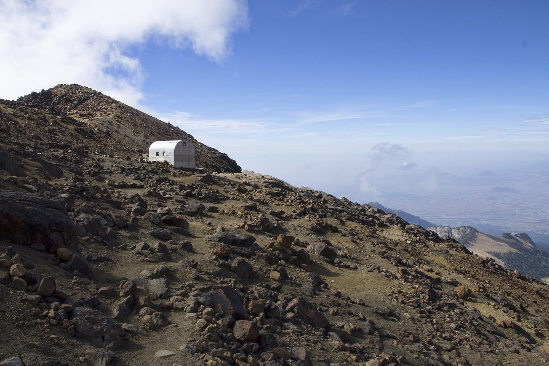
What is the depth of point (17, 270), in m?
5.91
